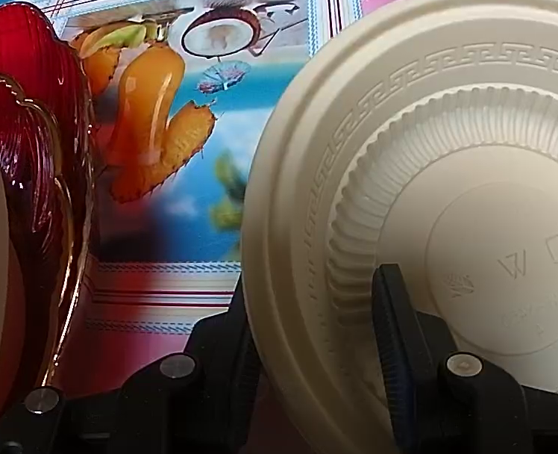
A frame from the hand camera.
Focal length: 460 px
(1) Nearer to camera: pixel (x=483, y=413), or pixel (x=231, y=284)?
Solution: pixel (x=483, y=413)
(2) Pixel (x=1, y=185): more than 20 centimeters from the lens or not? Yes or no?
Solution: no
(3) Can you tell how far pixel (x=394, y=431) is from the camera (centimeters)? Number only.
Solution: 7.8
(4) depth from camera for pixel (x=7, y=108)
(in centimeters) Number only.
Solution: 14.6
(5) Camera-to-pixel (x=222, y=404) range (centimeters)? Number only.
Solution: 7.6
